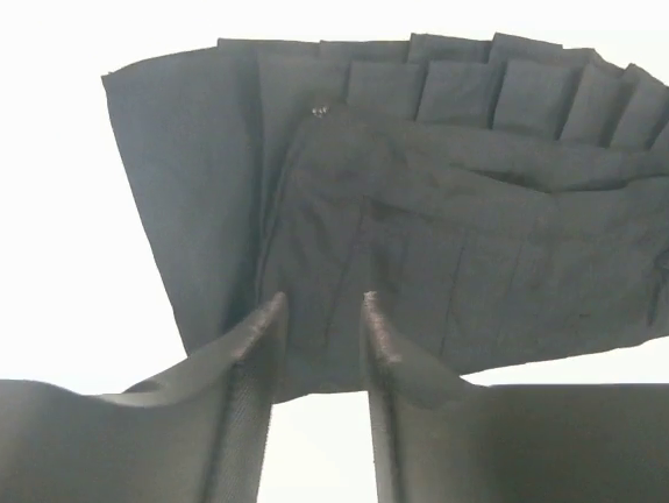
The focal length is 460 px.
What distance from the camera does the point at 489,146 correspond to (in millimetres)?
304

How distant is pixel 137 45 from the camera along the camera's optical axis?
0.22 m

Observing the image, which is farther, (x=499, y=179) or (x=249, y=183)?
(x=499, y=179)

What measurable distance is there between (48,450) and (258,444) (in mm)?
73

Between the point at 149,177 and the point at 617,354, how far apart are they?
420 mm

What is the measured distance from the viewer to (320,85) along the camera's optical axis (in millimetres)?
253

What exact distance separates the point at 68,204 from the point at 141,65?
0.08 meters

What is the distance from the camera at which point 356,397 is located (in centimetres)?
31.8

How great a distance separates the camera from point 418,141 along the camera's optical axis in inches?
11.08

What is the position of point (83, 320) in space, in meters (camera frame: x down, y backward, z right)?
(0.036, -0.239, -0.132)

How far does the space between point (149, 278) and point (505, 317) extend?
0.24 meters

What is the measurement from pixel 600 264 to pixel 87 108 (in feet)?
1.18

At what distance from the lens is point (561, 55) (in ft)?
1.02

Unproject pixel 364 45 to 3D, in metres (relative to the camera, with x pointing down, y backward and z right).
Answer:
(-0.117, -0.259, 0.017)

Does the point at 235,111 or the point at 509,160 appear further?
the point at 509,160

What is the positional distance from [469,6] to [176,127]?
194 millimetres

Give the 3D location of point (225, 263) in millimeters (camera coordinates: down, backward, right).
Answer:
(7, -259, -62)

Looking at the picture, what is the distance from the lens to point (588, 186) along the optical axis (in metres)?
0.34

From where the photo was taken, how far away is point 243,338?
105 mm

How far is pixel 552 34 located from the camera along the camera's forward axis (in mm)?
308

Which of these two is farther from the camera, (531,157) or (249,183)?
(531,157)
